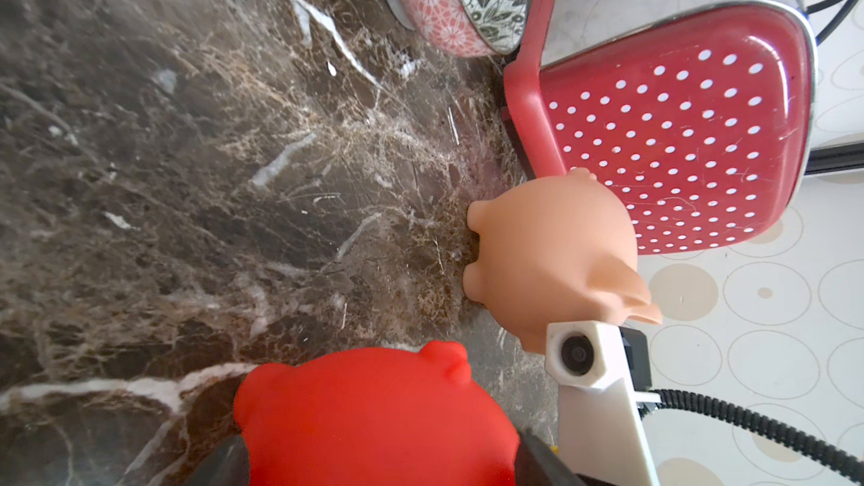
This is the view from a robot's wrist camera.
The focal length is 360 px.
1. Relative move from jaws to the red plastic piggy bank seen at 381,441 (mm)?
Go 1 millimeter to the right, 8 millimeters up and 2 millimeters back.
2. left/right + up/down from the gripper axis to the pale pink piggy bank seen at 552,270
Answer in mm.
In the gripper frame, pointing the fingers straight at the pale pink piggy bank seen at 552,270 calls for a shift of 108 millimeters to the right and 22 millimeters down.
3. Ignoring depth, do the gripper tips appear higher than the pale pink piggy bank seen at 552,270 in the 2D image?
No.
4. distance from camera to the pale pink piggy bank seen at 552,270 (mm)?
Its depth is about 223 millimeters.
